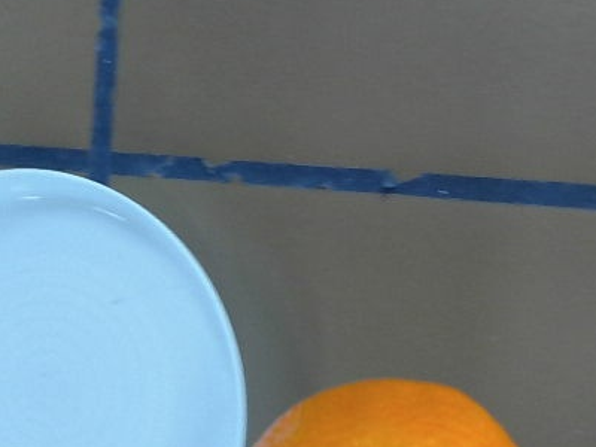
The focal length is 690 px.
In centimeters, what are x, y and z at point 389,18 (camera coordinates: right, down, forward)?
(3.8, -8.5, 27.9)

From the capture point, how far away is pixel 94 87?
307 mm

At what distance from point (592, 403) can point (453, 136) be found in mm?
116

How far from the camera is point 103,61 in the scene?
0.306 meters

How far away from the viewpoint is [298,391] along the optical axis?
0.951ft

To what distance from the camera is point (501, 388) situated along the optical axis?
273 millimetres

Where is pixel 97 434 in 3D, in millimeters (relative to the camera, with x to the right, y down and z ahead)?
(-86, 90, 308)

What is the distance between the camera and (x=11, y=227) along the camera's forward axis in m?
0.310

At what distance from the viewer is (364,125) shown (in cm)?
28.2

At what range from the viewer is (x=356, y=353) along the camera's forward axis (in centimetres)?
28.4

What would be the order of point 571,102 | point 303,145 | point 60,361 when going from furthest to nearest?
point 60,361, point 303,145, point 571,102

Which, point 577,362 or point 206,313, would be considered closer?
point 577,362

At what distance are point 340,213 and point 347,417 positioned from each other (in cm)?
14.0

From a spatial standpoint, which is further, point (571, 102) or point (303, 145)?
point (303, 145)

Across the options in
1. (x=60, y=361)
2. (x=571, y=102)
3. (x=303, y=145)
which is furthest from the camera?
(x=60, y=361)

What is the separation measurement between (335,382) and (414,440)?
0.466ft

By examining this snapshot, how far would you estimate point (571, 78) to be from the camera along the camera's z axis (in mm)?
264

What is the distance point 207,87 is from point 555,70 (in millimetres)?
144

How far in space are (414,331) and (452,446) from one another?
13.4 centimetres

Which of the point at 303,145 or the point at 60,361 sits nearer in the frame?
the point at 303,145

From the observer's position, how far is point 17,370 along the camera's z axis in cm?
31.5

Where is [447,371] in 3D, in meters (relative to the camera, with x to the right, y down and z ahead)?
(0.060, 0.059, 0.277)

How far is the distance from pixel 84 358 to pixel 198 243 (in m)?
0.071
